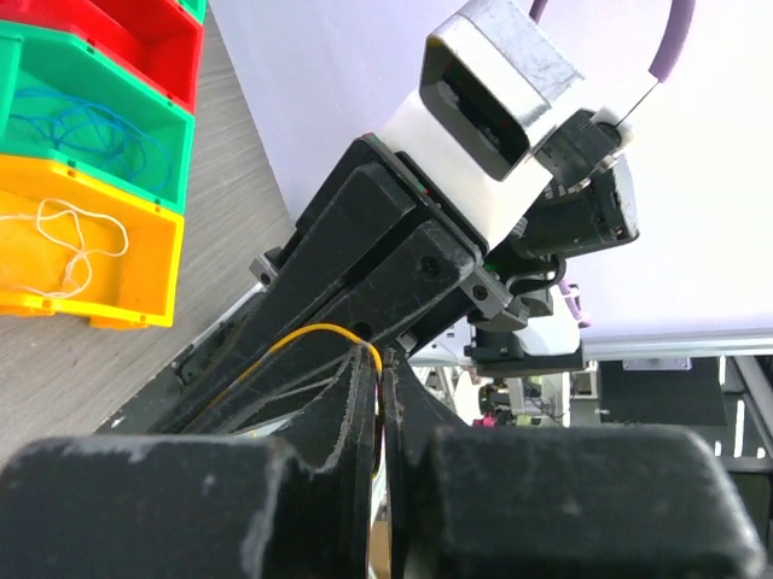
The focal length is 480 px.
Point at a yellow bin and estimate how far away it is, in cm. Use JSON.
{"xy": [129, 290], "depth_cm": 49.7}
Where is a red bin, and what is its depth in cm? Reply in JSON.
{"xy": [151, 36], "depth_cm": 55.7}
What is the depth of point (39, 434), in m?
0.427
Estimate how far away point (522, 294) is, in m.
0.286
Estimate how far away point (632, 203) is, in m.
0.213
